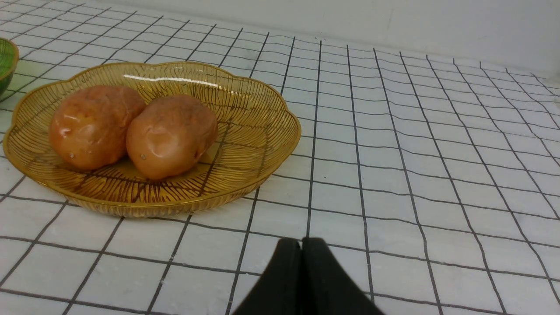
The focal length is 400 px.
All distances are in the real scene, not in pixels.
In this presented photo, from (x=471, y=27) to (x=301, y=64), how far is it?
32.7 cm

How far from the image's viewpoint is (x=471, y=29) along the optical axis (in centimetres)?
70.8

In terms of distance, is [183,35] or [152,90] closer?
[152,90]

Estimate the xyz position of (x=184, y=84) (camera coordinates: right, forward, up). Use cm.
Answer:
(-12.0, 45.9, 9.3)

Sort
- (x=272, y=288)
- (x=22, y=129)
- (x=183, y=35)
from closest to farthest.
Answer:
(x=272, y=288) → (x=22, y=129) → (x=183, y=35)

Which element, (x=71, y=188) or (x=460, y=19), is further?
(x=460, y=19)

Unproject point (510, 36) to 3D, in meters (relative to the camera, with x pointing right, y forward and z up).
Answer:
(0.393, 0.704, 0.227)

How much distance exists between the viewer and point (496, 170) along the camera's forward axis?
434 mm

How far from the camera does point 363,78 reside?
1.993 ft

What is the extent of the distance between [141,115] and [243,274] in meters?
0.163

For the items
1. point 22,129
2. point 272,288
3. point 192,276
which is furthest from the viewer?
point 22,129

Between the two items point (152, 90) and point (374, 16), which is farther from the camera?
point (374, 16)

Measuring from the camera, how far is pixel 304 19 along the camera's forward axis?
0.737 meters

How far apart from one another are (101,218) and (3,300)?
0.271 ft

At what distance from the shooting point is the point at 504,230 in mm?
354

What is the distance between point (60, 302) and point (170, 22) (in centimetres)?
57.4

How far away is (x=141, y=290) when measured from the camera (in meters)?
0.266

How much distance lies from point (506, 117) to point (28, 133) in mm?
569

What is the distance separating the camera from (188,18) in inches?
29.09

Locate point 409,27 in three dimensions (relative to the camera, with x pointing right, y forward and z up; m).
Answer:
(0.219, 0.722, 0.248)

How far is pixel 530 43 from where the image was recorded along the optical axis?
70.5 centimetres

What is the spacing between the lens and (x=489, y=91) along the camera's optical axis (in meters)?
0.619

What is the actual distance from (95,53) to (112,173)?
295 millimetres
